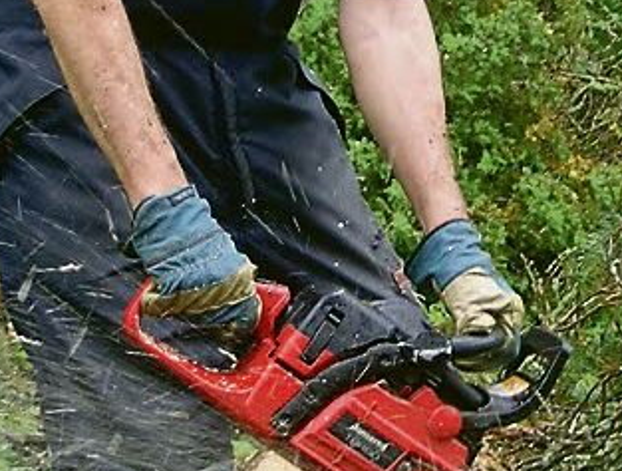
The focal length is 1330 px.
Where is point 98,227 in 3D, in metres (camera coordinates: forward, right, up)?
(2.52, -0.39, 0.02)

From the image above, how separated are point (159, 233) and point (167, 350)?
22cm

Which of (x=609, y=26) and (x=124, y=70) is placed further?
(x=609, y=26)

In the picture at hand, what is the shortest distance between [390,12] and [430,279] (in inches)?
24.5

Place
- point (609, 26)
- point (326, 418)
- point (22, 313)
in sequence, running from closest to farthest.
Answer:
point (326, 418) < point (22, 313) < point (609, 26)

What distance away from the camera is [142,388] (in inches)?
98.7

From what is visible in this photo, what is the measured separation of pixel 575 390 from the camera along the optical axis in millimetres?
3060

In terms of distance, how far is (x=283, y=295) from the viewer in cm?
233

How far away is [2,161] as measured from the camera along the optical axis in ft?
8.57

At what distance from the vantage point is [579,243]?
12.1ft

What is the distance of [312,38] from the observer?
447cm

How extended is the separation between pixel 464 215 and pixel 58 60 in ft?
2.90

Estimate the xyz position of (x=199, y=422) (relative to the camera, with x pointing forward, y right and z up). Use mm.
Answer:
(2549, -209, -352)

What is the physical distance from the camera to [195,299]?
2198mm

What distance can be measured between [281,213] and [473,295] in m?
0.49

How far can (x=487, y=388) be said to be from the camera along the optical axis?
227 centimetres

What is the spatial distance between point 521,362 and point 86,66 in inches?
36.4

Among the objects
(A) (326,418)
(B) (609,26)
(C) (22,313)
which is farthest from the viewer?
(B) (609,26)

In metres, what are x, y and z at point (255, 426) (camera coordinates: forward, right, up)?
(2.26, -0.09, -0.32)

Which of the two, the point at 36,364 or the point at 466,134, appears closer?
the point at 36,364

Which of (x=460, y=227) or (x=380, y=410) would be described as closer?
(x=380, y=410)

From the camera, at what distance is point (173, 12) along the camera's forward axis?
2.57 m

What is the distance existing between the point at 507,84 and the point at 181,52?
221 centimetres
